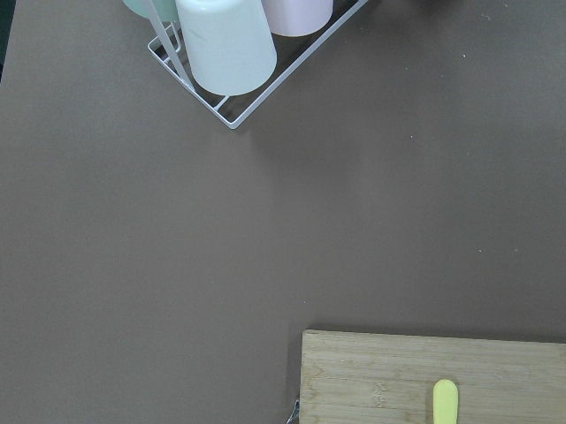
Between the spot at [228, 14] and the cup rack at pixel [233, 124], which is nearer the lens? the spot at [228, 14]
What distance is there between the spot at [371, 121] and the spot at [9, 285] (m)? 0.408 m
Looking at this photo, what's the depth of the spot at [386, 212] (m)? 0.418 m
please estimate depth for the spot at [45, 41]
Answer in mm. 462 mm
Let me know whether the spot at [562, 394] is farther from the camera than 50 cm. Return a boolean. false
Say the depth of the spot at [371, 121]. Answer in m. 0.436 m
